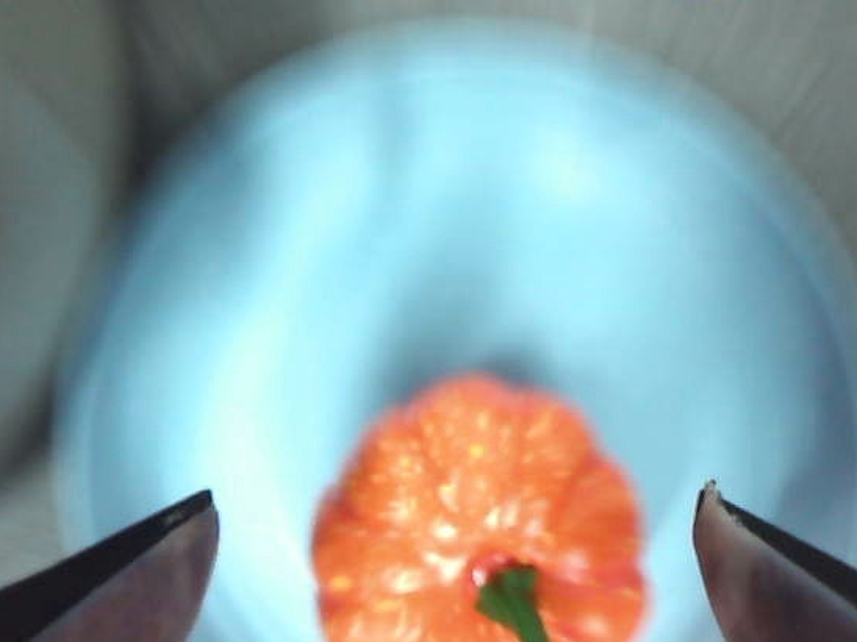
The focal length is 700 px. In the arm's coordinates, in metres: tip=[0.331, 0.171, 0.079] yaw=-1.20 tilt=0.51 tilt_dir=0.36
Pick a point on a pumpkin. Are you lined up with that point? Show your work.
Pumpkin: pixel (482, 545)
Where the gripper would land: (456, 506)
Error right in the image ≈ 0.005 m
Error up in the image ≈ -0.008 m
Image right, in the arm's axes = (cos(yaw), sin(yaw)) = (cos(-1.20), sin(-1.20)) = (0.362, -0.932)
Image up, in the arm's axes = (-sin(yaw), cos(yaw)) = (0.932, 0.362)
Move = error right × image right + error up × image up = 0.005 × (0.362, -0.932) + (-0.008) × (0.932, 0.362) = (-0.006, -0.008) m
Goal = tip + move = (0.331, 0.171) + (-0.006, -0.008) = (0.325, 0.163) m
Length of the move = √((-0.006)² + (-0.008)²) = 0.010 m
Lined up (within 0.02 m)? 0.010 < 0.02, so yes
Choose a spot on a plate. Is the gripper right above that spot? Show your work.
Plate: pixel (462, 236)
Where the gripper would land: (456, 506)
Error right in the image ≈ 0.002 m
Error up in the image ≈ 0.073 m
Image right, in the arm's axes = (cos(yaw), sin(yaw)) = (cos(-1.20), sin(-1.20)) = (0.362, -0.932)
Image up, in the arm's axes = (-sin(yaw), cos(yaw)) = (0.932, 0.362)
Move = error right × image right + error up × image up = 0.002 × (0.362, -0.932) + 0.073 × (0.932, 0.362) = (0.069, 0.025) m
Goal = tip + move = (0.331, 0.171) + (0.069, 0.025) = (0.400, 0.196) m
Length of the move = √(0.069² + 0.025²) = 0.073 m
Lined up (within 0.02 m)? 0.073 ≥ 0.02, so no
